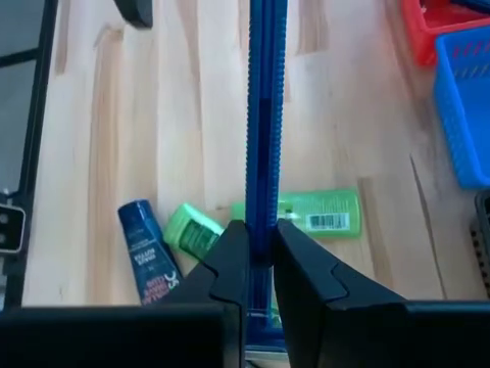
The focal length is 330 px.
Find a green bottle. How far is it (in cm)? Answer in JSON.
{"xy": [323, 211], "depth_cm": 24.5}
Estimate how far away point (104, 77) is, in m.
0.369
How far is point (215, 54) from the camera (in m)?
0.341
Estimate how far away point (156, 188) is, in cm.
31.4
